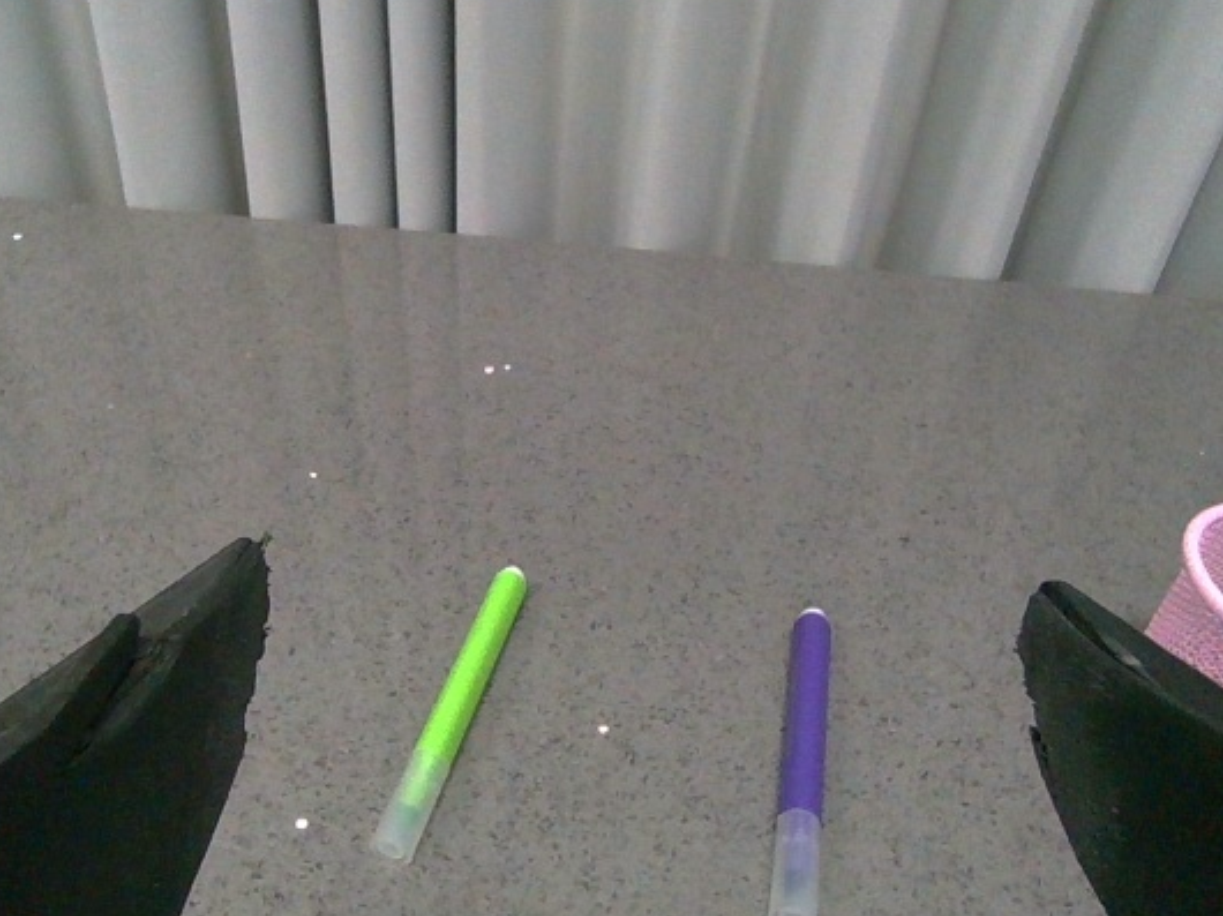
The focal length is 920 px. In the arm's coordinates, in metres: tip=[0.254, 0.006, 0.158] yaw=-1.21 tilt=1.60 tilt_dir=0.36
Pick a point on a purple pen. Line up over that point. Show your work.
Purple pen: pixel (804, 751)
Going straight down, the gripper lands: below the image
Offset right in the image ≈ 0.085 m
Offset up in the image ≈ 0.154 m
Image right, in the arm's axes = (cos(yaw), sin(yaw)) = (cos(-1.21), sin(-1.21)) = (0.353, -0.936)
Image up, in the arm's axes = (-sin(yaw), cos(yaw)) = (0.936, 0.353)
Move = offset right × image right + offset up × image up = 0.085 × (0.353, -0.936) + 0.154 × (0.936, 0.353) = (0.174, -0.025) m
New position = tip + move = (0.254, 0.006) + (0.174, -0.025) = (0.428, -0.019) m
Length of the move = √(0.174² + (-0.025)²) = 0.176 m
Lined up already (within 0.02 m)? 0.176 ≥ 0.02, so no
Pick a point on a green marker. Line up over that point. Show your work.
Green marker: pixel (434, 753)
Going straight down, the gripper lands: below the image
Offset right in the image ≈ -0.050 m
Offset up in the image ≈ 0.150 m
Image right, in the arm's axes = (cos(yaw), sin(yaw)) = (cos(-1.21), sin(-1.21)) = (0.353, -0.936)
Image up, in the arm's axes = (-sin(yaw), cos(yaw)) = (0.936, 0.353)
Move = offset right × image right + offset up × image up = -0.050 × (0.353, -0.936) + 0.150 × (0.936, 0.353) = (0.123, 0.100) m
New position = tip + move = (0.254, 0.006) + (0.123, 0.100) = (0.377, 0.106) m
Length of the move = √(0.123² + 0.100²) = 0.159 m
Lined up already (within 0.02 m)? 0.159 ≥ 0.02, so no
